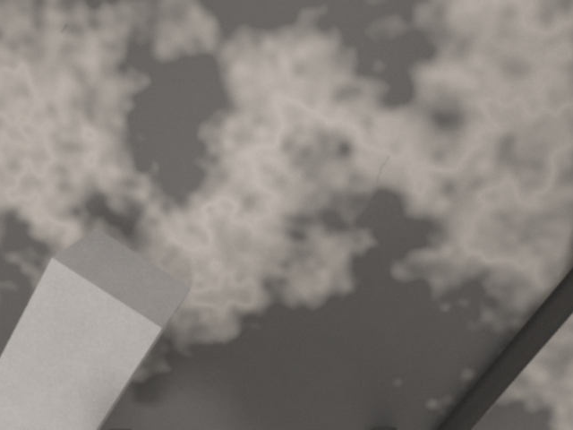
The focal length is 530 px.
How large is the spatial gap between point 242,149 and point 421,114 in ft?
0.143

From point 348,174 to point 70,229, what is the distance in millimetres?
77

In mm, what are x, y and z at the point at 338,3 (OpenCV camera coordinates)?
(12, -47, 118)

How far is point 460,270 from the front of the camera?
132mm

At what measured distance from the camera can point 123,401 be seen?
0.161 meters

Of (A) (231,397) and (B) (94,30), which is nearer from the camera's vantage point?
(B) (94,30)

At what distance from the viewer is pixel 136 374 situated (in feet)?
0.515

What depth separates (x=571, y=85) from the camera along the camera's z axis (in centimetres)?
11.6

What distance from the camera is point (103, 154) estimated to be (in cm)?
13.7

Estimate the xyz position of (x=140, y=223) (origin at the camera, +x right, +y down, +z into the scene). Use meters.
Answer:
(-0.039, 0.002, 0.142)

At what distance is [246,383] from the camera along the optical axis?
0.499ft

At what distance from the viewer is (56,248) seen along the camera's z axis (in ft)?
0.486

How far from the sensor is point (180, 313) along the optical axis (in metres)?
0.148

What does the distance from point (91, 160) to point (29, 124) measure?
1.8 centimetres

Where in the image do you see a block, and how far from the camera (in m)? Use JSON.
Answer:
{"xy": [79, 339], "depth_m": 0.130}

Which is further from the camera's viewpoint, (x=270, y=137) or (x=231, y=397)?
(x=231, y=397)

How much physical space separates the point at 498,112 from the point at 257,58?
0.056 m
